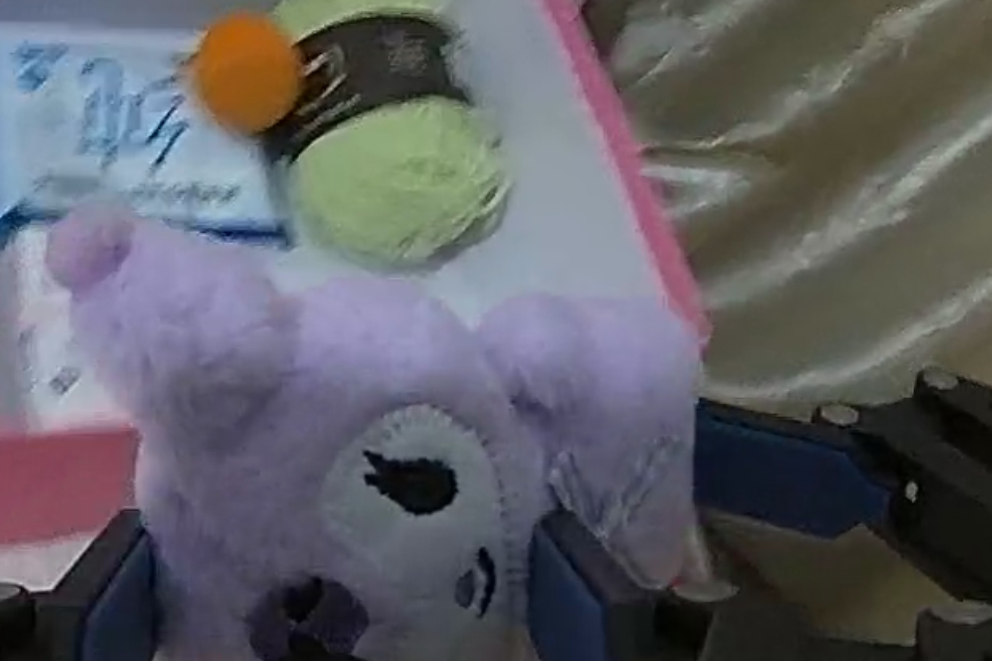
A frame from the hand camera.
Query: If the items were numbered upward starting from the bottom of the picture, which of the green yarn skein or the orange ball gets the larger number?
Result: the orange ball
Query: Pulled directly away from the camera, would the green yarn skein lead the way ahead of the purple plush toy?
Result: yes
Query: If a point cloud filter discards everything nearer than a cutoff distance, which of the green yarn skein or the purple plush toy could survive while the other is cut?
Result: the green yarn skein
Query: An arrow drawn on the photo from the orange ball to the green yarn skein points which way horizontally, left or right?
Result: right
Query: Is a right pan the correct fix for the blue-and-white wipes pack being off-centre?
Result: no
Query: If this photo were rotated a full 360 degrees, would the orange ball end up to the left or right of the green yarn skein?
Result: left
